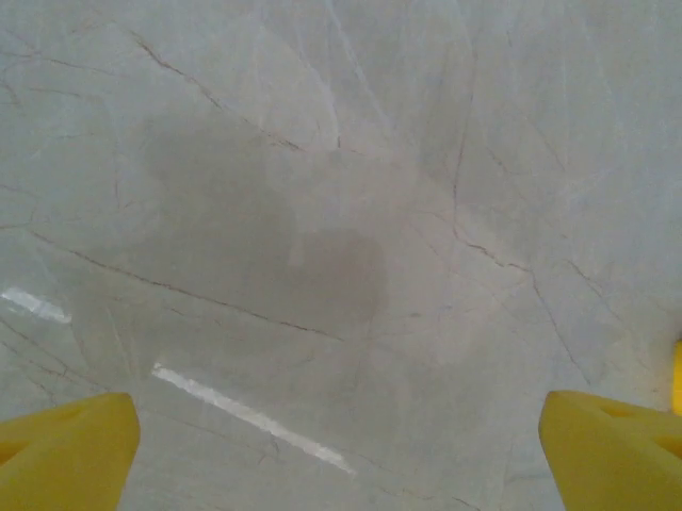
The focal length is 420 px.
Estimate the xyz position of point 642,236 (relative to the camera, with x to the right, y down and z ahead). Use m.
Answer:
(0.117, -0.008, 0.157)

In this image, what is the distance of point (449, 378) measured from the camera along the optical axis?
0.15 metres

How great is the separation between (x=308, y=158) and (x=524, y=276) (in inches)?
3.41

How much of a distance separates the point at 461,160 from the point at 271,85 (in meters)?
0.06

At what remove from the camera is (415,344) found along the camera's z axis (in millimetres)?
139

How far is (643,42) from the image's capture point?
0.456 feet

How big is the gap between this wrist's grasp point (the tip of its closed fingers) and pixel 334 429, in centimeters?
5.0

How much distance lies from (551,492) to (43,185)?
0.21 meters

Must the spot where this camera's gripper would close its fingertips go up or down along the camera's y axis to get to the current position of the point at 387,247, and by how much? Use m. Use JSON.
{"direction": "up", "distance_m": 0.038}

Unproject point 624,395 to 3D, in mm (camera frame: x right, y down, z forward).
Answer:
(122, 58, 173)

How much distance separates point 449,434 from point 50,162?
0.15m

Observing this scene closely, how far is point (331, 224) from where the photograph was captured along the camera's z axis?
123 mm

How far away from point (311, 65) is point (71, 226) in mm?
75

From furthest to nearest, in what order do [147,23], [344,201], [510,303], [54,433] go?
1. [510,303]
2. [344,201]
3. [147,23]
4. [54,433]

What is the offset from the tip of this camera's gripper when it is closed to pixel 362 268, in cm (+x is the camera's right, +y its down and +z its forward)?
(0.8, -3.2, 3.6)

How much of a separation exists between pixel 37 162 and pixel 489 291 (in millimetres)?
136

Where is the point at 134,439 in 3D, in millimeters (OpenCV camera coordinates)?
(-45, 41, 93)

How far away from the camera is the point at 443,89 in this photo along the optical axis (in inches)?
4.86

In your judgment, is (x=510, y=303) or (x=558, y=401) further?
(x=510, y=303)

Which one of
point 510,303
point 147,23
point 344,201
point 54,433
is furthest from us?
point 510,303

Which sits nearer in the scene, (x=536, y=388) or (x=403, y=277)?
(x=403, y=277)

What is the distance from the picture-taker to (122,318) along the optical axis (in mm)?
112

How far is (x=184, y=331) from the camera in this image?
117 mm

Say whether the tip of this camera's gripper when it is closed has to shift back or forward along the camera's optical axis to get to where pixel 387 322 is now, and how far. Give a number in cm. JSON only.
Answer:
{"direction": "forward", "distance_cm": 4.2}

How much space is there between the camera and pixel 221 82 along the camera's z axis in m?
0.11

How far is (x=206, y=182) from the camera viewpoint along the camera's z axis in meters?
0.11

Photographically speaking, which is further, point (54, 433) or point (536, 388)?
point (536, 388)
